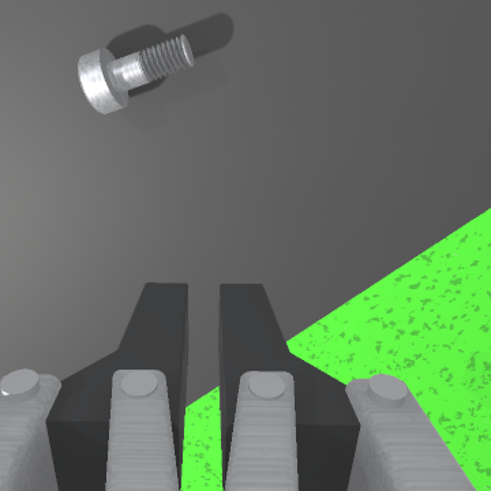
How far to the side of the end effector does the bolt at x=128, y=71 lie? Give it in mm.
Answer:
Just about 28 mm to the left.
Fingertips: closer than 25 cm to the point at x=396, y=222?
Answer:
Yes.
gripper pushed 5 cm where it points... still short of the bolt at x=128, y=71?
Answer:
Yes.
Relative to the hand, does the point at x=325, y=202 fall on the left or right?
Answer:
My answer: right.
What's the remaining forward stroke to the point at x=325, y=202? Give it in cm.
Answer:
11.7 cm in the pointing direction.
